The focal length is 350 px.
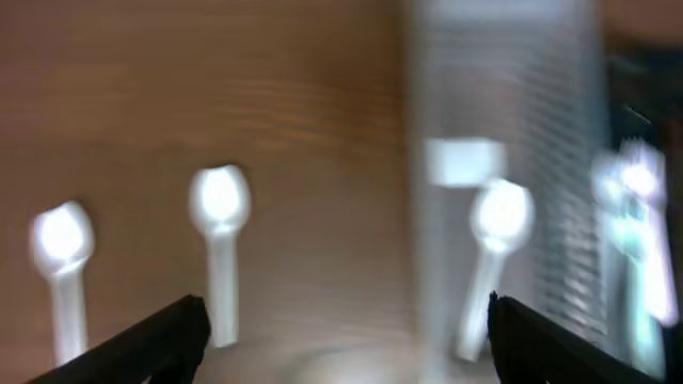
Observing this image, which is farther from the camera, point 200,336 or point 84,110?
point 84,110

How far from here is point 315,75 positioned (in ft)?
1.167

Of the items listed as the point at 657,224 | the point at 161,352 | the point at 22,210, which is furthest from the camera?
the point at 22,210

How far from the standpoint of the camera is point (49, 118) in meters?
0.356

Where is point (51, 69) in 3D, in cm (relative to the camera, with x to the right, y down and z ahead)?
(-30.8, -12.9, 36.2)

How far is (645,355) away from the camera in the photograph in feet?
1.021

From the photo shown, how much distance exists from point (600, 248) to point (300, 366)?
0.305 m

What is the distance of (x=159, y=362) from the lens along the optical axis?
75 millimetres

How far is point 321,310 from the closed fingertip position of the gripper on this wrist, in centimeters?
25.0

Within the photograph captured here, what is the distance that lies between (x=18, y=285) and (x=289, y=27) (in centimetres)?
37.4

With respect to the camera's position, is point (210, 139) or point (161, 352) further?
point (210, 139)

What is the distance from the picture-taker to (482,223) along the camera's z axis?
0.335 m

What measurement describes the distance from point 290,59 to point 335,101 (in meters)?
0.066

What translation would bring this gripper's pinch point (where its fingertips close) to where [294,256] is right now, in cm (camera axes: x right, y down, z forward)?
(-4.8, 2.9, 24.1)

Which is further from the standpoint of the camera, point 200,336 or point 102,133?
point 102,133

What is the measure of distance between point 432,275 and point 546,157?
0.533 feet

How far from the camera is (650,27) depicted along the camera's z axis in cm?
35.4

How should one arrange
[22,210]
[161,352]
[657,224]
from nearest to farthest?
[161,352], [657,224], [22,210]

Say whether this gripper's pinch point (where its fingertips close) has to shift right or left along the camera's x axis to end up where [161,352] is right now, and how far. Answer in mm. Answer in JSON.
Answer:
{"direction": "left", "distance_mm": 39}

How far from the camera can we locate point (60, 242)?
0.341 m

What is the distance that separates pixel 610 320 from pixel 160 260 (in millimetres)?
431

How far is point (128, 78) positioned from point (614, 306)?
528 mm

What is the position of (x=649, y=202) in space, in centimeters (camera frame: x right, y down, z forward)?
(29.0, 0.9, 32.6)

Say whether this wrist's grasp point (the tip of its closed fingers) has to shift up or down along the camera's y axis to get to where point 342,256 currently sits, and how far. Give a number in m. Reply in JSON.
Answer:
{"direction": "down", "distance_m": 0.028}

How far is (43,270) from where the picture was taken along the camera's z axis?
0.339 metres

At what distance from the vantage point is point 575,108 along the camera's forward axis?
344 mm

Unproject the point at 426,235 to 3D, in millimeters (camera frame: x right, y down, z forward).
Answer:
(79, 41, 336)
